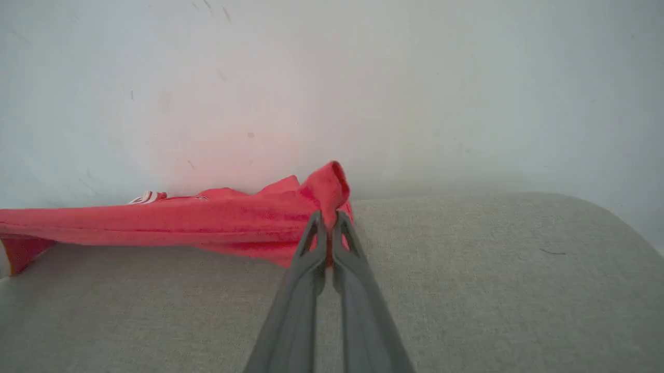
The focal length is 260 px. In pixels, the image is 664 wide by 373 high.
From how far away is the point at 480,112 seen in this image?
1.041 feet

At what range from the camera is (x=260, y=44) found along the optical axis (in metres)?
0.29

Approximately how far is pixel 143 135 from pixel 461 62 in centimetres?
45.5

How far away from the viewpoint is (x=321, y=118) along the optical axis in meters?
0.34

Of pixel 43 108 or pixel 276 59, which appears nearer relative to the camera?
pixel 276 59

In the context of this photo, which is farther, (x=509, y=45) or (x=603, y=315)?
(x=509, y=45)

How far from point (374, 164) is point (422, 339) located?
0.808 feet

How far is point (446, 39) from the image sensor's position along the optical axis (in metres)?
0.27

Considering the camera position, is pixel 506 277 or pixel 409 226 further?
pixel 409 226

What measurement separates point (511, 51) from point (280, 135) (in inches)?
11.62

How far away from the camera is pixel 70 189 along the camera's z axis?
49.8cm

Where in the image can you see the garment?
(155, 223)

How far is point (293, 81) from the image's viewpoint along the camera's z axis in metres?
0.32

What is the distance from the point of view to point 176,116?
363mm

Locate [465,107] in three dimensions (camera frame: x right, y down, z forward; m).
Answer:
(0.169, -0.098, 0.316)

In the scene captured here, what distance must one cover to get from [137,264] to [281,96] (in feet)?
0.85

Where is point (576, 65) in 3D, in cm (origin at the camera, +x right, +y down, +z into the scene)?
(27.4, -13.4, 27.0)

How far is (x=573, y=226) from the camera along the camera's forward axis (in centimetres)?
26.5
